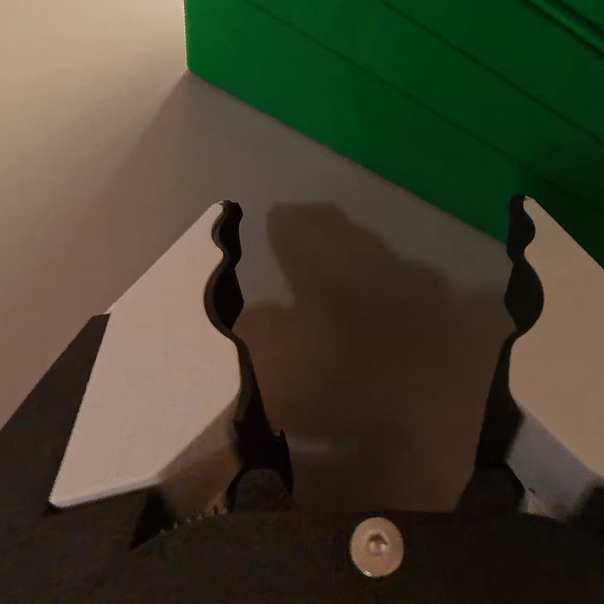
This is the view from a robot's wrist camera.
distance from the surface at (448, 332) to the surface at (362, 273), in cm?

4.3 cm

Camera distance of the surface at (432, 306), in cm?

18.0 cm

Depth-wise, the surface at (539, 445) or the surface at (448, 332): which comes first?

the surface at (539, 445)

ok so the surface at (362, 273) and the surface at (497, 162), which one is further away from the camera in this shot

the surface at (362, 273)

